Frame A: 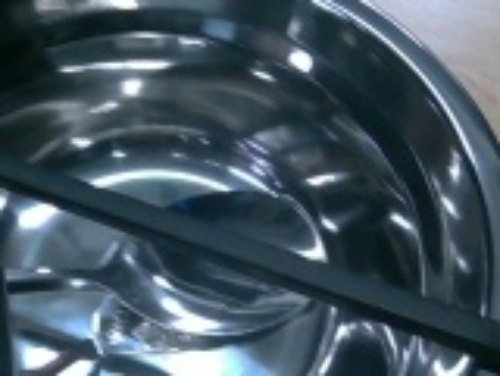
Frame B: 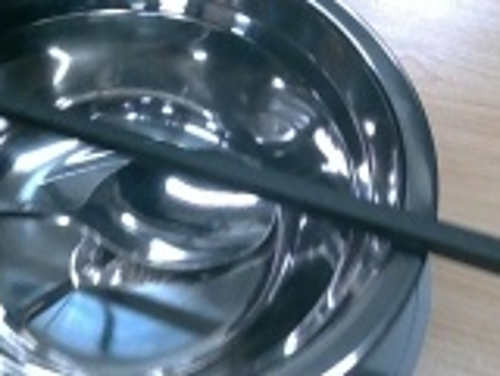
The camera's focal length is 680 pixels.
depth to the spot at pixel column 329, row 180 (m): 0.171
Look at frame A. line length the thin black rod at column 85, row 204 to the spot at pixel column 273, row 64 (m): 0.076
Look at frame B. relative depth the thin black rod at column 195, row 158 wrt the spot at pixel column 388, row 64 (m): -0.027
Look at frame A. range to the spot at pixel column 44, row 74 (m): 0.159
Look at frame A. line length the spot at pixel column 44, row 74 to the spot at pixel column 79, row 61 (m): 0.008
